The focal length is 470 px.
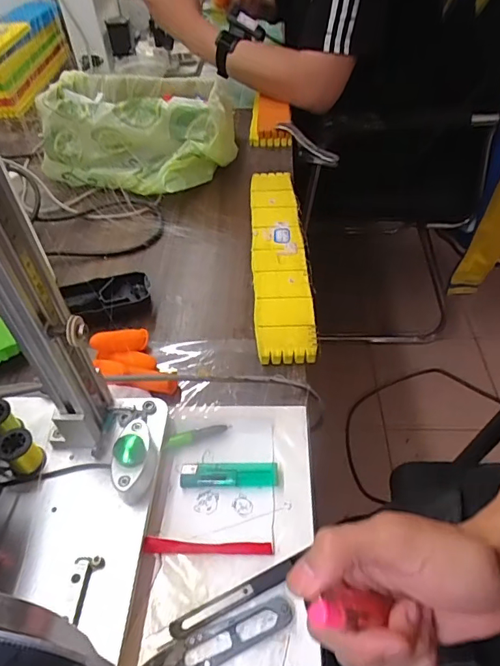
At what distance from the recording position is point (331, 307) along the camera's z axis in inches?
61.18

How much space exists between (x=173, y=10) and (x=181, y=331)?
0.64m

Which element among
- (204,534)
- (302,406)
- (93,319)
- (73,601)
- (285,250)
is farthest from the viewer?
(285,250)

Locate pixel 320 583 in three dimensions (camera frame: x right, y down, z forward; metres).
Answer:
(0.033, 0.116, 0.221)

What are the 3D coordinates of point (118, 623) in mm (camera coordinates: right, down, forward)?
(-86, 192, 313)

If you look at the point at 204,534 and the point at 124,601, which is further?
the point at 204,534

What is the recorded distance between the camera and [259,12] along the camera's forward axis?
1000mm

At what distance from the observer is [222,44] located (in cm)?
79.9

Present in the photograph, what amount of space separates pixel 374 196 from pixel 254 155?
343 millimetres

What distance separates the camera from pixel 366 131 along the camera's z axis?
890 mm

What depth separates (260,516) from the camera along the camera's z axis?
360mm

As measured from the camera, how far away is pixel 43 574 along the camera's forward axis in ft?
1.06

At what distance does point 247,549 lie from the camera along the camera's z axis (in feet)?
1.12

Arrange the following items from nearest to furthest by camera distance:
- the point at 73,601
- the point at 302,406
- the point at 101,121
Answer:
the point at 73,601 < the point at 302,406 < the point at 101,121

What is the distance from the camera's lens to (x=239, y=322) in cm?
50.9

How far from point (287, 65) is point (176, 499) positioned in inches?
28.48

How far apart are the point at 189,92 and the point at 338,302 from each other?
0.92m

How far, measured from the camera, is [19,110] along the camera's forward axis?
34.87 inches

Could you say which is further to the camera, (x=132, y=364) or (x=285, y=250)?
(x=285, y=250)

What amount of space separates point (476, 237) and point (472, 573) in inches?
37.20

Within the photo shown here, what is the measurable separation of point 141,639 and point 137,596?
26 mm

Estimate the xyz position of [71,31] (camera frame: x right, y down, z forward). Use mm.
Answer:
(-348, -590, 928)

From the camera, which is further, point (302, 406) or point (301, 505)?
point (302, 406)
